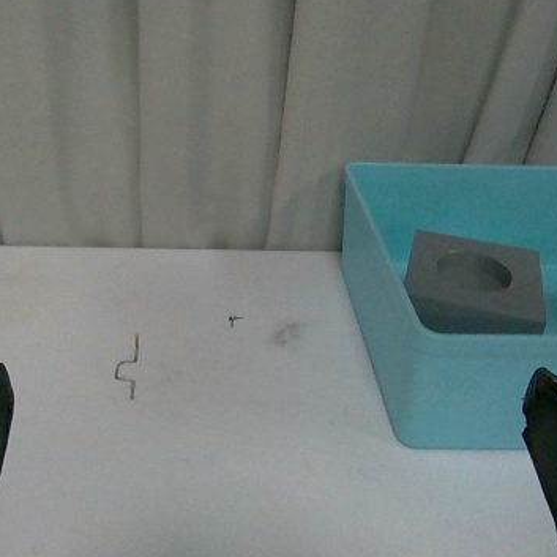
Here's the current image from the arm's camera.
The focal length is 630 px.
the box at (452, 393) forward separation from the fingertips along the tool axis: 20 cm
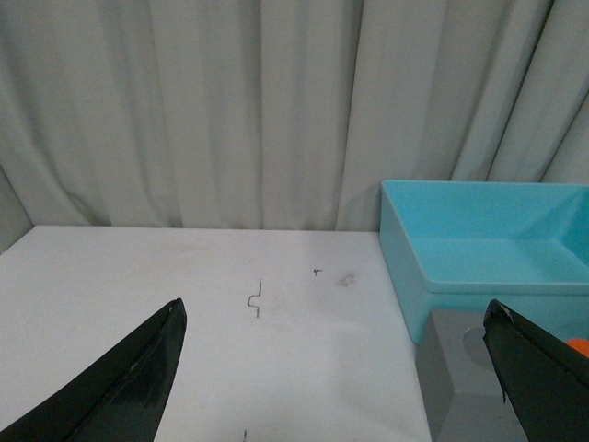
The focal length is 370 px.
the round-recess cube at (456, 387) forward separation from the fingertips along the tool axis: 10 cm
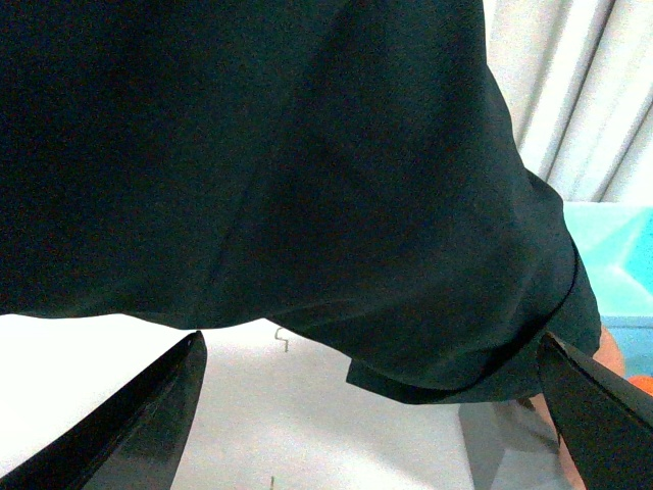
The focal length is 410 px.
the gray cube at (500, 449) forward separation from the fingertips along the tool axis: 10 cm
